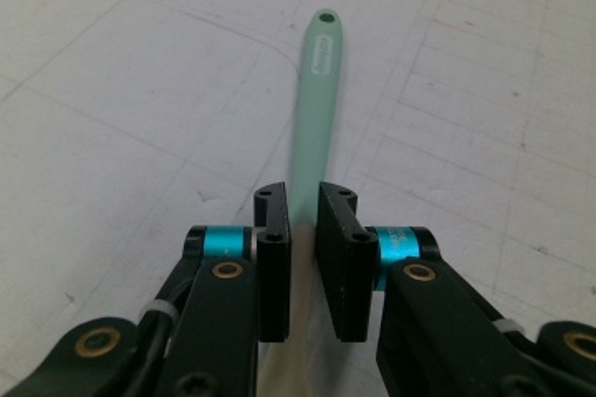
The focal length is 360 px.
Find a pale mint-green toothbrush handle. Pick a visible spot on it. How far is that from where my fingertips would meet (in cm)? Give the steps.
Where the fingertips would meet: at (297, 222), depth: about 11.4 cm
Pale mint-green toothbrush handle: at (322, 57), depth: about 14.5 cm
Ahead = object depth - fingertip depth = 14.5 - 11.4 = 3.1 cm
Right of the fingertips: about 1.3 cm
Down from the fingertips: about -6.5 cm
Total distance = sqrt(ahead^2 + right^2 + down^2) = sqrt(3.1^2 + 1.3^2 + (-6.5)^2) = 7.3 cm
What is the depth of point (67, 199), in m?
0.113
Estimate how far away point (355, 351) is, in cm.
9.5
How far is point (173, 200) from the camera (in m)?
0.114
